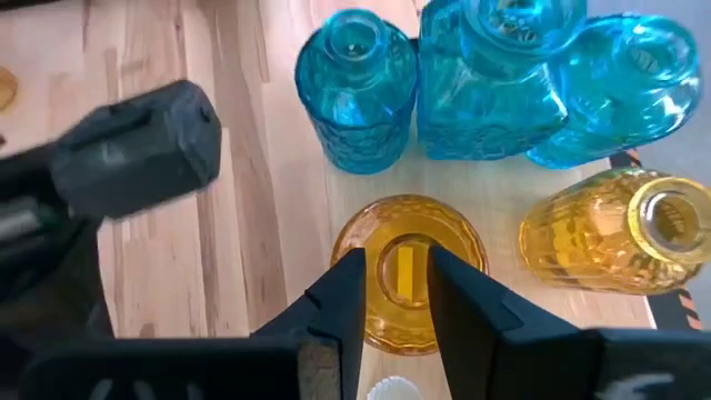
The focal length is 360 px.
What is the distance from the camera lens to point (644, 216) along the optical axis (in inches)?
5.65

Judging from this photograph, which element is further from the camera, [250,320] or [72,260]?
[250,320]

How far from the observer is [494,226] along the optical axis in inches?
9.40

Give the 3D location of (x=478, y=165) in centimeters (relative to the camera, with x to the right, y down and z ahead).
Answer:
(8.0, -2.4, 24.7)

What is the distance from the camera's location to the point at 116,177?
84 mm

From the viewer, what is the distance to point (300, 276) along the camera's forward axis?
0.382 metres

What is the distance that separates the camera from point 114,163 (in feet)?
0.271

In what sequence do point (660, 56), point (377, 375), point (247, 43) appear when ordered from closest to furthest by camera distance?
point (660, 56) < point (377, 375) < point (247, 43)

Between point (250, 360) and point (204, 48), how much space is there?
49.5 cm

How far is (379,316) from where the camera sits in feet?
0.374

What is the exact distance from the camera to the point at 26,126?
43.5 cm

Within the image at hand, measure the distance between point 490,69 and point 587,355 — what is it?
13.3 centimetres

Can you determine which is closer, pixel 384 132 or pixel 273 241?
pixel 384 132

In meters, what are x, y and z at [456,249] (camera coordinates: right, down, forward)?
(0.030, 0.016, 0.116)

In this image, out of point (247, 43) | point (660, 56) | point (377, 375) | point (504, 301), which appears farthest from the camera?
point (247, 43)

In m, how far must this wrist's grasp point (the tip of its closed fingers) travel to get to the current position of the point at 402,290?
0.012

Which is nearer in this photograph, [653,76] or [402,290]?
[402,290]

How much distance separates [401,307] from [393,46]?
120mm

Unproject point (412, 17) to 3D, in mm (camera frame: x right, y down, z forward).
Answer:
(63, -225, 441)

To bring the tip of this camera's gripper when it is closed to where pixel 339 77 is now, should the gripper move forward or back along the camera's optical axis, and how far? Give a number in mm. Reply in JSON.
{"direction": "forward", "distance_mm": 53}

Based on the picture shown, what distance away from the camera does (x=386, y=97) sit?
0.170 m

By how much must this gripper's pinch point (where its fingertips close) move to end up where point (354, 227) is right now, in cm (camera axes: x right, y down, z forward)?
(-1.3, -1.0, 1.0)

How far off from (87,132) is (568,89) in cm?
17.8

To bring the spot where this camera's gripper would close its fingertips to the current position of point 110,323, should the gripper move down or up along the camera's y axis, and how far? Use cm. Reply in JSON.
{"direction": "down", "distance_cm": 3.3}

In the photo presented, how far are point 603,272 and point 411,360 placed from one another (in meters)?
0.120

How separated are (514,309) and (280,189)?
35.8 centimetres

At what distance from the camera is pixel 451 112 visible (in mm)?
162
